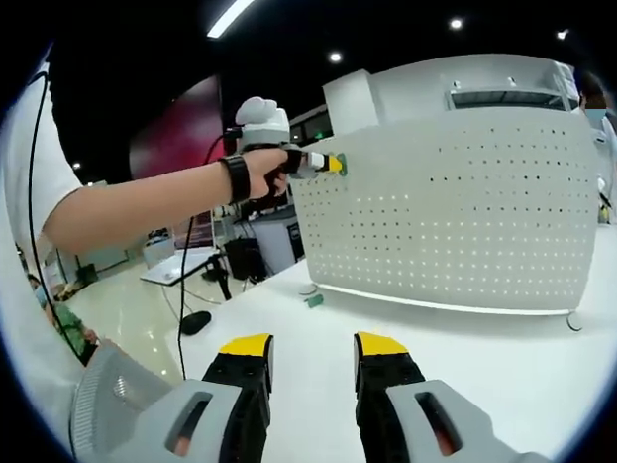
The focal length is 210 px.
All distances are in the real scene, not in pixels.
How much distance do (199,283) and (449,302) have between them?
332.8 cm

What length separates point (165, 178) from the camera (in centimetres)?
18.8

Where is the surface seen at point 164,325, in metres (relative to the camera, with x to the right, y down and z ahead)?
(-1.648, 1.056, 1.795)

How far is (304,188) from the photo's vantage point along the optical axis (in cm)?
51.1

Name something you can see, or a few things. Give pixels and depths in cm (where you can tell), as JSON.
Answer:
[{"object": "hook", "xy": [344, 165]}, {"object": "plate", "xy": [458, 216], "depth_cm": 29.0}, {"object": "white table", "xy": [509, 368]}]

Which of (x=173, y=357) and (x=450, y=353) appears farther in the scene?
(x=173, y=357)

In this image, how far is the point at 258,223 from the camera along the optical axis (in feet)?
8.591

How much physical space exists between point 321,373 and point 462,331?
0.257 meters

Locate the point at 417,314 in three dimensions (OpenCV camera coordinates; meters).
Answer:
(0.218, 0.166, 0.356)

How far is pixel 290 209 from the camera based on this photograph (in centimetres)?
308.6

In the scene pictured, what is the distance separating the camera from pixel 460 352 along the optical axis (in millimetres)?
223

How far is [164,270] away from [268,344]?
82.7 cm

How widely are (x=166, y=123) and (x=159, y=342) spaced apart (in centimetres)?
200.6

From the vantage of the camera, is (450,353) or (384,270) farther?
(384,270)

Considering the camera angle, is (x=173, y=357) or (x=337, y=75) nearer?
(x=173, y=357)

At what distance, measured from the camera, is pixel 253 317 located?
0.476 metres

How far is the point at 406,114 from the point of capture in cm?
222.1

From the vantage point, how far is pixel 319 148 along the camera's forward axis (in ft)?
1.452
